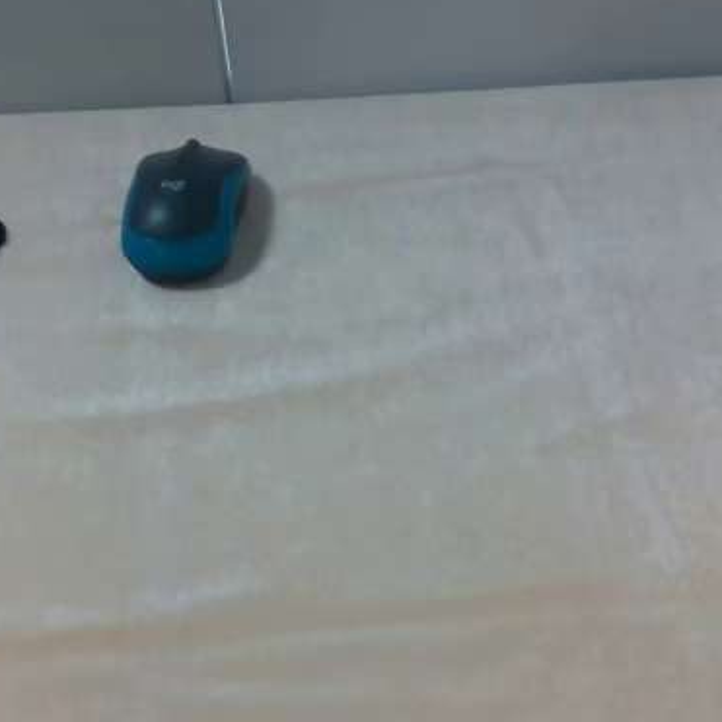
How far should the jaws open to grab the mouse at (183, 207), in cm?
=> 5 cm.
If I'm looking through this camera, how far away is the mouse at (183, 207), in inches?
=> 22 in.
